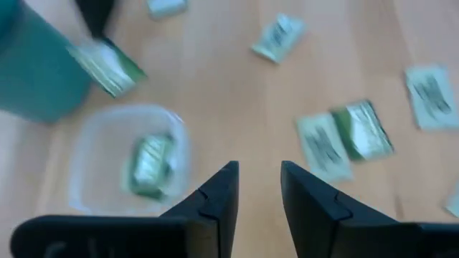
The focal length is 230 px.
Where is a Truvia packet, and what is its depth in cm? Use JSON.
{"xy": [367, 143], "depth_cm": 19.9}
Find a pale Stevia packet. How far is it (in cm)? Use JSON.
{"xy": [427, 81], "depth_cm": 21.0}
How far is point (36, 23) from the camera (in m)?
0.199
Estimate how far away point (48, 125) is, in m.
0.256
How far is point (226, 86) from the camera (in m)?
0.240
